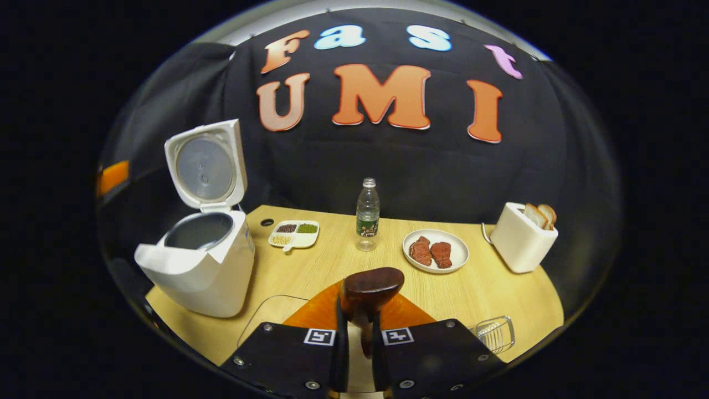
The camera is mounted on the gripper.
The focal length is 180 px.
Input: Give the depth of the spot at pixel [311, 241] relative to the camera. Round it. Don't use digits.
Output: Fifty-six centimetres.
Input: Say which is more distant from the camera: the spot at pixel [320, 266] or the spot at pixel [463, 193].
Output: The spot at pixel [463, 193].
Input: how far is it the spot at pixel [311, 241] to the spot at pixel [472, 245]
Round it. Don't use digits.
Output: Fifty-five centimetres.
